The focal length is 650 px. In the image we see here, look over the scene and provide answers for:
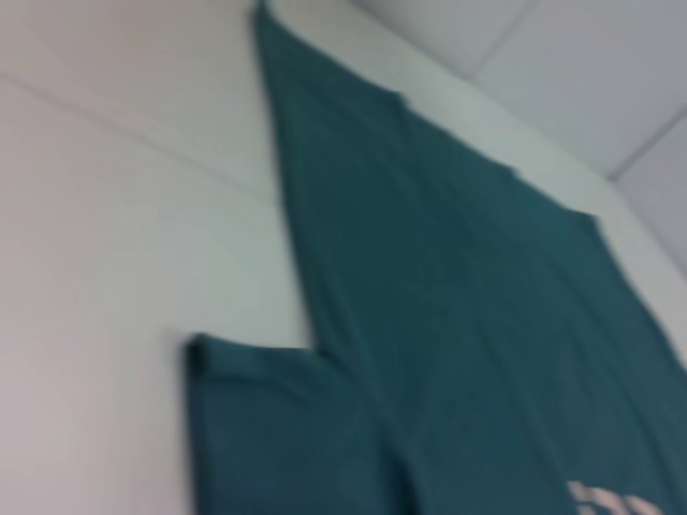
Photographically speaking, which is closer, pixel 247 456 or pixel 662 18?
pixel 247 456

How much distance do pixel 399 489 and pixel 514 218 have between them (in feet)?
1.452

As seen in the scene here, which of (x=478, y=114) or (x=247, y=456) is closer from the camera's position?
(x=247, y=456)

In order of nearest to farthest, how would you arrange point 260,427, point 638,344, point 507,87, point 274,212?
point 260,427, point 274,212, point 638,344, point 507,87

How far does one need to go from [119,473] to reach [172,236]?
13.1 centimetres

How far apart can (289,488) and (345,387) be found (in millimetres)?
71

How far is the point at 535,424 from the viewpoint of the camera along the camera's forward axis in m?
0.408

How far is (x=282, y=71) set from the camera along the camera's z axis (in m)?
0.552

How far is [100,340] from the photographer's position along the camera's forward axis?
0.251 m

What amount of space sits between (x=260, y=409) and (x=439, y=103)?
62.9 cm

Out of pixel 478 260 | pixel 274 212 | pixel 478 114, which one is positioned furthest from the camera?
pixel 478 114

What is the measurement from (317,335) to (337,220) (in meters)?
0.118

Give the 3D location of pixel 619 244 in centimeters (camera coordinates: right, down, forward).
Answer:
(38.5, -2.4, 89.9)

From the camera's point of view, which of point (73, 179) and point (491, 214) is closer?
point (73, 179)

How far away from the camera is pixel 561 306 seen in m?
0.585

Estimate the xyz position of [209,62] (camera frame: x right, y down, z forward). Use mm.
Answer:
(-93, -146, 483)

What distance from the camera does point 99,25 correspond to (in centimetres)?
41.8

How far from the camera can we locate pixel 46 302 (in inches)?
9.76

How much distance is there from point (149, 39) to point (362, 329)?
0.252 m

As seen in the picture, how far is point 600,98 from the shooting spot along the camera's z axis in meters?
1.111

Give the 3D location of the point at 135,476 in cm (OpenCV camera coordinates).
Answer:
(-6.8, 7.3, 22.2)

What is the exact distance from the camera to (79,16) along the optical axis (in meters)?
0.409

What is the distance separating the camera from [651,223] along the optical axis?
3.784 ft
